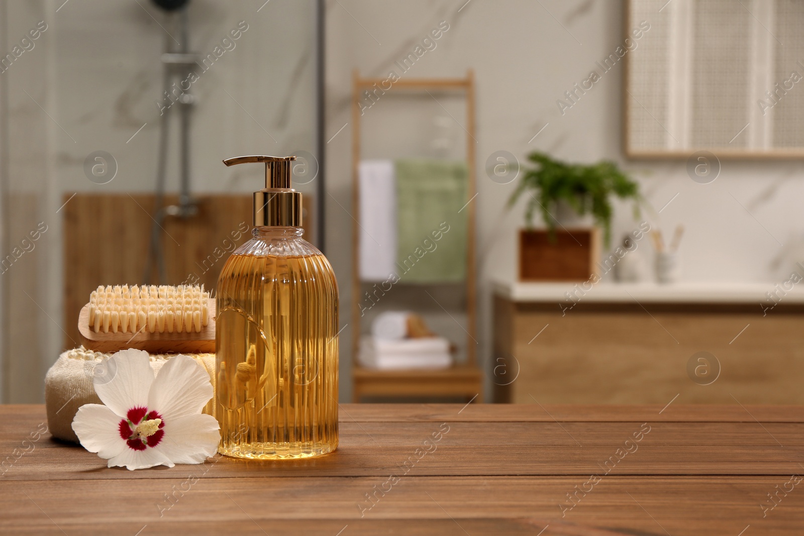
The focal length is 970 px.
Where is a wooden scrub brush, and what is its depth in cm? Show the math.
Pixel: (148, 320)
Edges: (78, 318), (213, 320)
Apparent size = sqrt((213 - 78)^2 + (320 - 318)^2) = 135 px
Physical size: about 9.1 cm
Distance from the camera = focal length * physical size / apparent size = 970 * 9.1 / 135 = 65.4 cm
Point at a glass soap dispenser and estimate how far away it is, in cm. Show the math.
Pixel: (276, 334)
Edges: (276, 158), (278, 457)
Apparent size = sqrt((278 - 276)^2 + (457 - 158)^2) = 299 px
Physical size: about 19.2 cm
Distance from the camera = focal length * physical size / apparent size = 970 * 19.2 / 299 = 62.3 cm
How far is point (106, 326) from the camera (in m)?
0.648
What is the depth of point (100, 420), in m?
0.623
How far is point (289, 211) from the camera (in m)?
0.634
